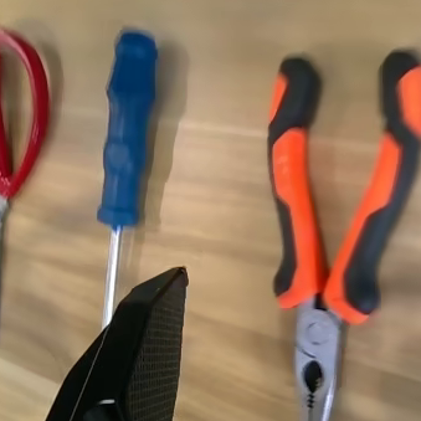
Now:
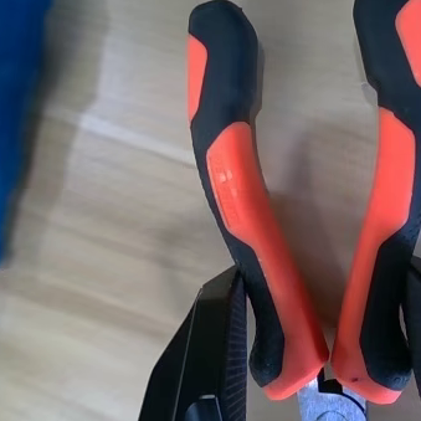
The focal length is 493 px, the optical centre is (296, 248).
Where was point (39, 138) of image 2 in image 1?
[156, 140]
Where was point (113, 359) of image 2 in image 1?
[210, 275]
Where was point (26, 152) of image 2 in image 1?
[149, 150]
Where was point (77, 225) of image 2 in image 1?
[182, 190]
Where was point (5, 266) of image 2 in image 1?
[140, 225]
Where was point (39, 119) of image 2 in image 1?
[155, 128]
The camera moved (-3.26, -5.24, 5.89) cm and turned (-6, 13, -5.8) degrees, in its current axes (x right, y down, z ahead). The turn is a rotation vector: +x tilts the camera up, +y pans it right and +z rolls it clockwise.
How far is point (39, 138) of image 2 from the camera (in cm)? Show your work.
In image 1: (156, 140)
Lens distortion: small
With the camera's turn undone = (156, 140) rotated by (6, -13, 5.8) degrees = (34, 49)
Parallax in y = 49 - 138 = -89 px
Pixels from centre = 49 - 248 = -199 px
Depth = (focal length * move down - pixels from centre * move ahead) / parallax = (493 * (-5.24) - (-199) * 5.89) / (-89) = (-2583.32 - (-1172.11)) / (-89) = -1411.21 / (-89) = 15.9 cm
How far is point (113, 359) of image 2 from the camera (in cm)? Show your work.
In image 1: (210, 275)
Lens distortion: small
With the camera's turn undone = (210, 275) rotated by (6, -13, 5.8) degrees = (88, 208)
Parallax in y = 208 - 359 = -151 px
Pixels from centre = 208 - 248 = -40 px
Depth = (focal length * move down - pixels from centre * move ahead) / parallax = (493 * (-5.24) - (-40) * 5.89) / (-151) = (-2583.32 - (-235.6)) / (-151) = -2347.72 / (-151) = 15.5 cm
